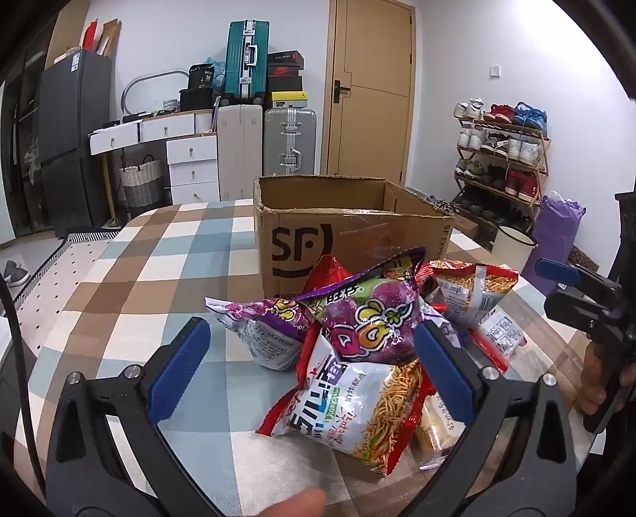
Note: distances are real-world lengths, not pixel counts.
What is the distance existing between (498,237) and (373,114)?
1.662 m

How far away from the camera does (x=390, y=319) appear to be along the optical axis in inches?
5.44

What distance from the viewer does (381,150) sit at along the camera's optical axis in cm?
226.2

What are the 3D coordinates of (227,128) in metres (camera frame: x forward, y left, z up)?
(1.381, 0.546, 0.785)

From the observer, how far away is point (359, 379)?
0.396ft

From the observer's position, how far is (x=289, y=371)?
18.2cm

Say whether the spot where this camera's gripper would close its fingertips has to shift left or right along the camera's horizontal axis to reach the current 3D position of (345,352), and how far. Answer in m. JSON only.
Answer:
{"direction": "right", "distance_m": 0.020}

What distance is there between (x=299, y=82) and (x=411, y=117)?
134.3 cm

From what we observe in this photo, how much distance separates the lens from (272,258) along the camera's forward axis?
0.207 metres

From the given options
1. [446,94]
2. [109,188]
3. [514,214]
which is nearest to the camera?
[514,214]

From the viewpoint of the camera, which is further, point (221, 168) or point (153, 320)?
point (221, 168)

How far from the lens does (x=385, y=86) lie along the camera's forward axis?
1934mm

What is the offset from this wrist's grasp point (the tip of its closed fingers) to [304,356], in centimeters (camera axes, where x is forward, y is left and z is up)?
(1.0, 0.4, -3.1)

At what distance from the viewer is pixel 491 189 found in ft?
4.039

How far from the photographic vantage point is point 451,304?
0.183 metres

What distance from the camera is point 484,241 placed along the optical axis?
53.44 inches

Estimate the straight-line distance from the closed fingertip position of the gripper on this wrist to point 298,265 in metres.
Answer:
0.088

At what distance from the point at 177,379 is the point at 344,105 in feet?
7.721

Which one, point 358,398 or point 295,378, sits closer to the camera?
point 358,398

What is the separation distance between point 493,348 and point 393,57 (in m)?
2.661

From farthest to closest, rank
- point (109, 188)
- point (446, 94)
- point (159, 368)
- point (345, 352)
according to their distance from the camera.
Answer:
1. point (446, 94)
2. point (109, 188)
3. point (345, 352)
4. point (159, 368)

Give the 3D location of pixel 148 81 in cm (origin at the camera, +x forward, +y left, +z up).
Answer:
(132.3, 135.7, 139.9)

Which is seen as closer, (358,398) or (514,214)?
(358,398)

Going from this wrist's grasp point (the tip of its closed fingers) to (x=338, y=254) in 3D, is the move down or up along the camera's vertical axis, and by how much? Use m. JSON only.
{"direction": "up", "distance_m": 0.030}

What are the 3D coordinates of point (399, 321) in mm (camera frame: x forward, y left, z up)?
(137, -53, -43)

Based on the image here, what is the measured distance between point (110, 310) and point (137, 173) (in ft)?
5.128

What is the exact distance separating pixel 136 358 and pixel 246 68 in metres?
1.699
